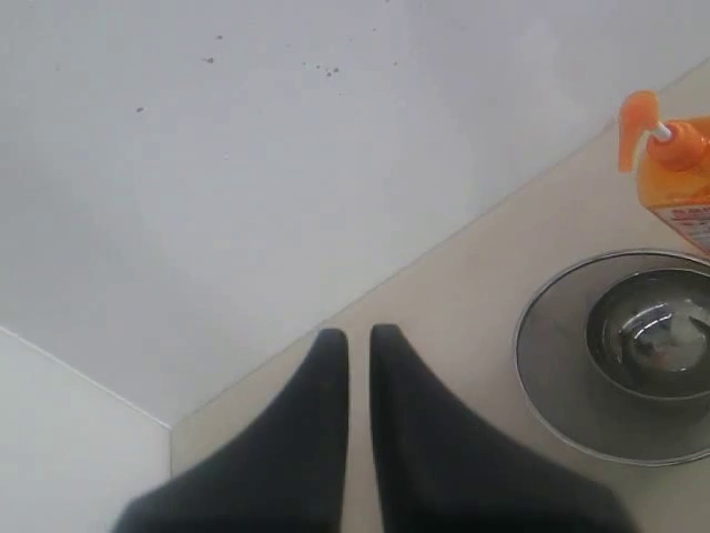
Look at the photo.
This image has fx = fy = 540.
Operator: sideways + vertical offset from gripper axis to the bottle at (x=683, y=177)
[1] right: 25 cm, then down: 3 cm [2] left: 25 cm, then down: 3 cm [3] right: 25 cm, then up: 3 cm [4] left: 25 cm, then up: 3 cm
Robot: [1] right: 25 cm, then down: 3 cm
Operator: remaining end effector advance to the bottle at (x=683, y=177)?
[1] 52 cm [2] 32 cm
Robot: [2] 32 cm
